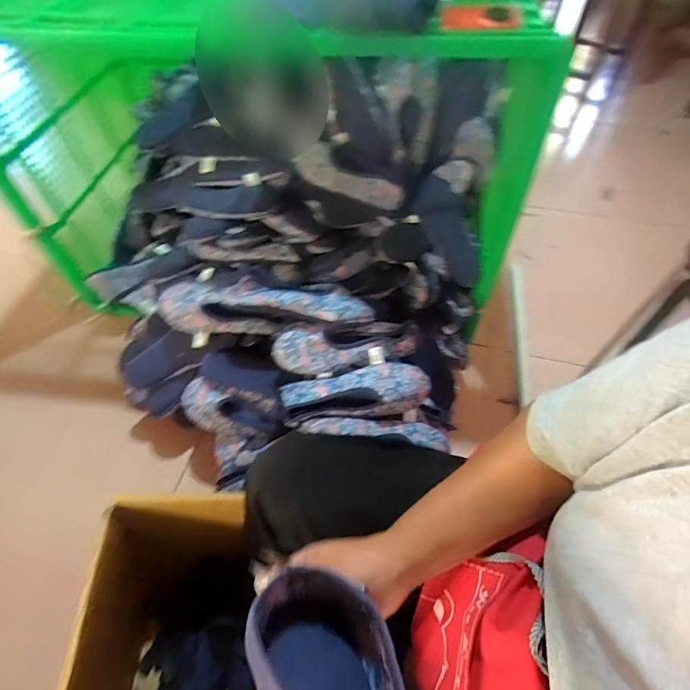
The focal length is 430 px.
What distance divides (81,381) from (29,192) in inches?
17.99

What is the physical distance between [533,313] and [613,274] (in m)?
0.283

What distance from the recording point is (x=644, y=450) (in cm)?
27.3

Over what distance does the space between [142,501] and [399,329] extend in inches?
19.30

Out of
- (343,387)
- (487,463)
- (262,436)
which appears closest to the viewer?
(487,463)

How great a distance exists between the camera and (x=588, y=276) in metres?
1.386

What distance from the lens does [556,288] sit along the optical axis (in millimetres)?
1388

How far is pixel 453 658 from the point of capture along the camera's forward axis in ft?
1.248

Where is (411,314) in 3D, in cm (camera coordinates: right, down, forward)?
(15.0, -6.9, 96.9)

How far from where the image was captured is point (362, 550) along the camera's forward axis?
14.40 inches

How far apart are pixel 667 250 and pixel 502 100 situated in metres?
0.948

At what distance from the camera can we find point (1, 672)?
2.725ft

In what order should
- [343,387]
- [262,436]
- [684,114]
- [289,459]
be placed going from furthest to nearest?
[684,114] > [262,436] > [343,387] > [289,459]

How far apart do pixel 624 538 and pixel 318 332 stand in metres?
0.572

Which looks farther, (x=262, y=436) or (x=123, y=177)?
(x=123, y=177)

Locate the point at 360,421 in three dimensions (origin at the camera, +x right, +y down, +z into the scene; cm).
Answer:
(2.7, 13.2, 74.2)

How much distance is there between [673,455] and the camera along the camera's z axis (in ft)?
0.854

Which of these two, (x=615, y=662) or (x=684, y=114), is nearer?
(x=615, y=662)

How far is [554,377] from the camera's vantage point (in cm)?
104.8

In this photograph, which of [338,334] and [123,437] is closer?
[338,334]

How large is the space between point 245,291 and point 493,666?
2.057 ft

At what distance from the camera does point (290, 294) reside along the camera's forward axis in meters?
0.762

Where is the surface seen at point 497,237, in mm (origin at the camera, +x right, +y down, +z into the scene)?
(371, -261, 1040)
